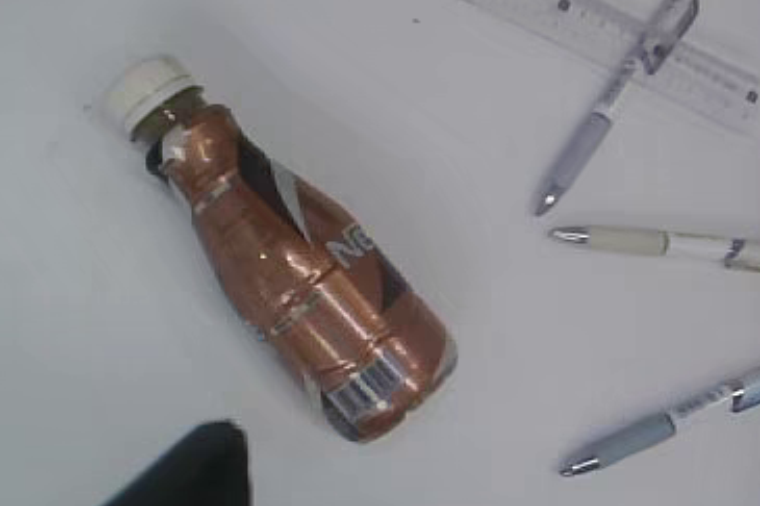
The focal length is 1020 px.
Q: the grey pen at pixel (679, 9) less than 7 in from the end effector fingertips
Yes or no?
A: No
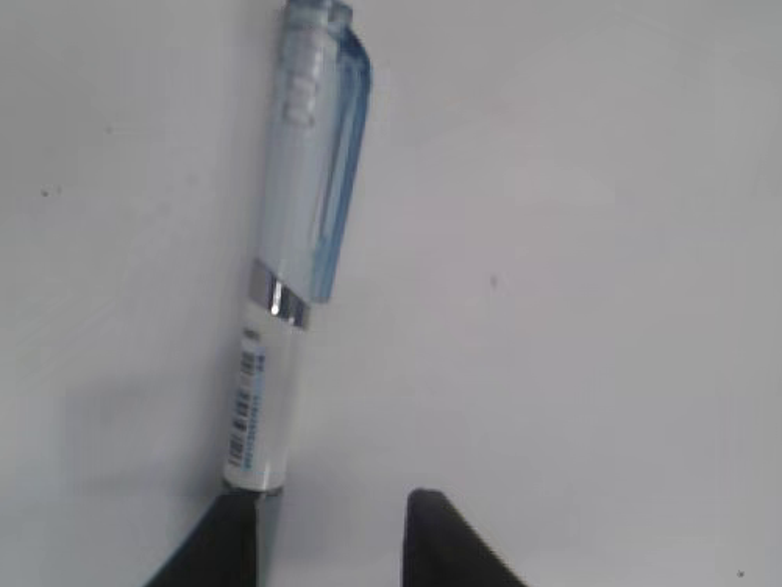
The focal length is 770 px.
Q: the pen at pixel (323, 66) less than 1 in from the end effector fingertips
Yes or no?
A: No
